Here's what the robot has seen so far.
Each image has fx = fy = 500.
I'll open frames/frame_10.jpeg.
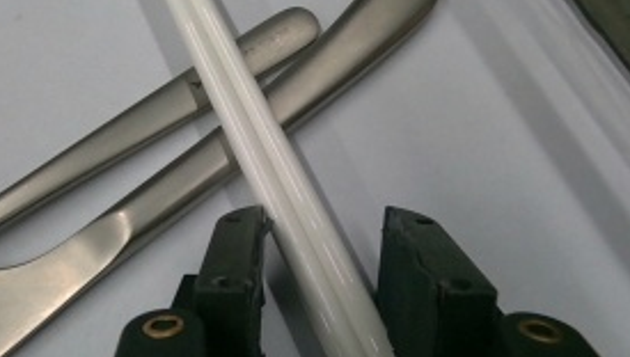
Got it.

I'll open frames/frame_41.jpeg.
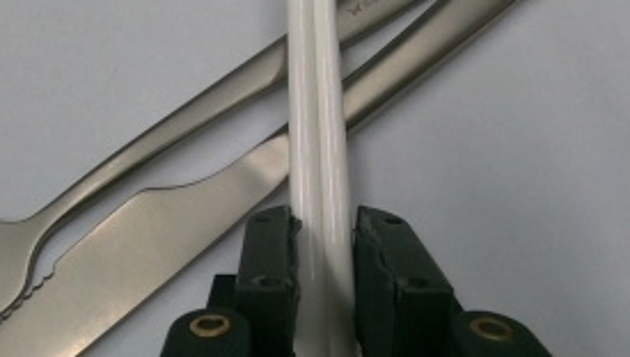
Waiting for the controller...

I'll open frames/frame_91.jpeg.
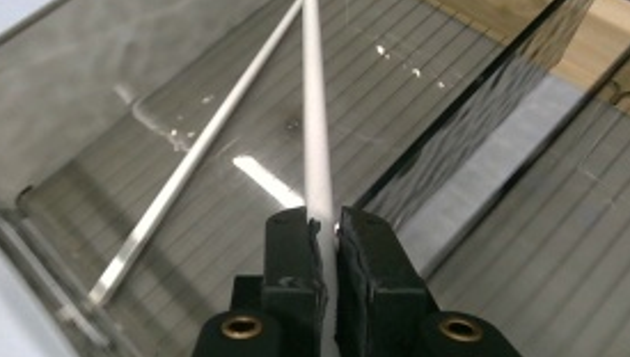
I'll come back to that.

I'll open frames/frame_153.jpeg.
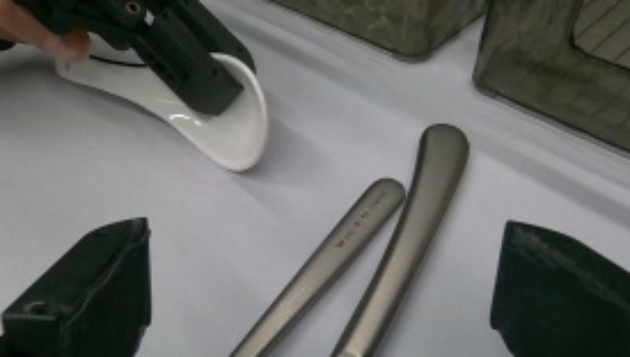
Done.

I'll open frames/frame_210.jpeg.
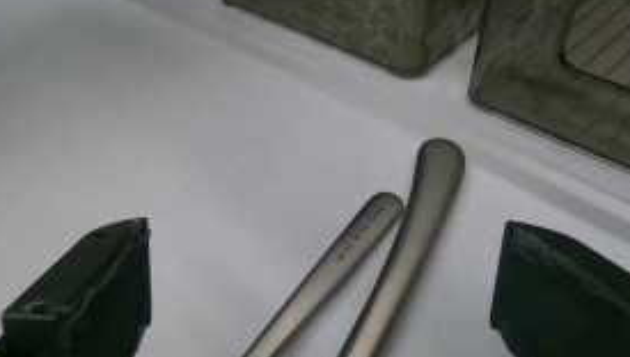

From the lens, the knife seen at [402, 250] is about 16.9 centimeters away.
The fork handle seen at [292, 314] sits 15.8 centimeters from the camera.
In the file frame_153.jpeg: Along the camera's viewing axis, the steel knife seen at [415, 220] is 16.9 centimeters out.
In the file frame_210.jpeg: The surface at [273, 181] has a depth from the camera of 20.2 centimeters.
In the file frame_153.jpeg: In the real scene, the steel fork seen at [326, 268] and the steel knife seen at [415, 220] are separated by 3.4 centimeters, point to point.
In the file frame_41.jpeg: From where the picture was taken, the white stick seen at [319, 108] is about 10.6 centimeters away.
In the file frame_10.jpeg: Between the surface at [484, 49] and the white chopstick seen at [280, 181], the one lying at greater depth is the surface at [484, 49].
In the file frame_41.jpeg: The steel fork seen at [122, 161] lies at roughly 11.3 centimeters from the camera.
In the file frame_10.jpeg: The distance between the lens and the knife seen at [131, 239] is 10.9 centimeters.
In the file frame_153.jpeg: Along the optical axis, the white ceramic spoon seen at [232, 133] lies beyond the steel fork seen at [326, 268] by 3.8 centimeters.
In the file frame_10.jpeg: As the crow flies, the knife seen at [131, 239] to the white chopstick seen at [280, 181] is 3.9 centimeters.
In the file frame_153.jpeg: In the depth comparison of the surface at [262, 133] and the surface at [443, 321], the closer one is the surface at [443, 321].
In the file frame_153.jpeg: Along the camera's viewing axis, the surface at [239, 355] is 14.4 centimeters out.
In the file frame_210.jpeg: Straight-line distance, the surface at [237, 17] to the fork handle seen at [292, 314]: 20.5 centimeters.
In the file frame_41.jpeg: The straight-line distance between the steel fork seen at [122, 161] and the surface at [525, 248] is 9.4 centimeters.
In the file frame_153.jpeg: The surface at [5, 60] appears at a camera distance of 27.1 centimeters.
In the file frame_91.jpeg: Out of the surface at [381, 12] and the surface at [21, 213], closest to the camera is the surface at [21, 213].
